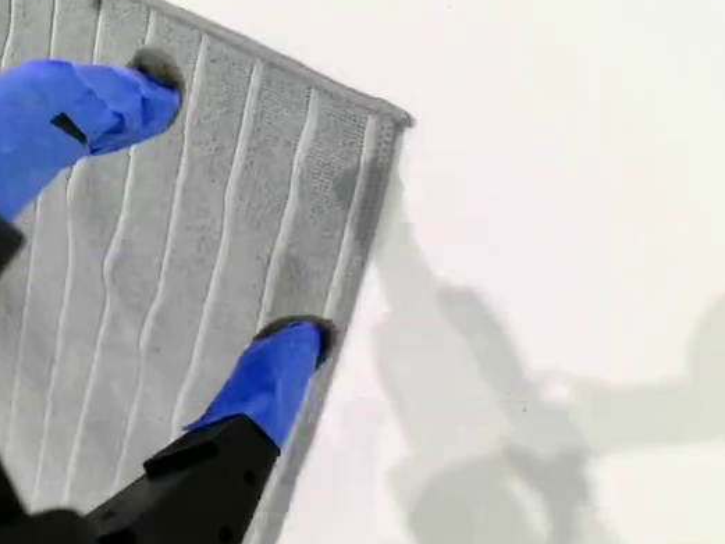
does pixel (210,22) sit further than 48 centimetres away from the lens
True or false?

false

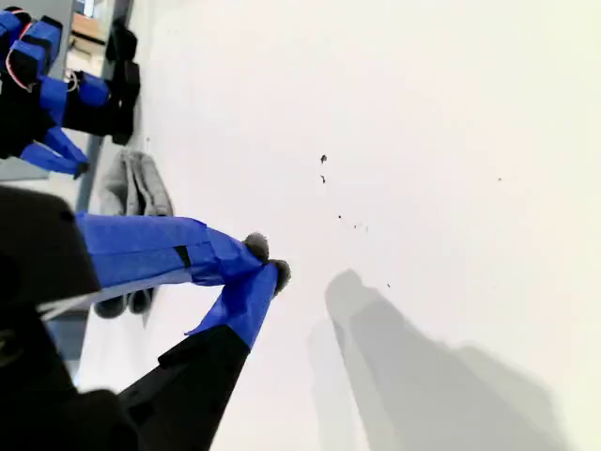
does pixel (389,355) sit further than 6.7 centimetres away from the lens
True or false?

true

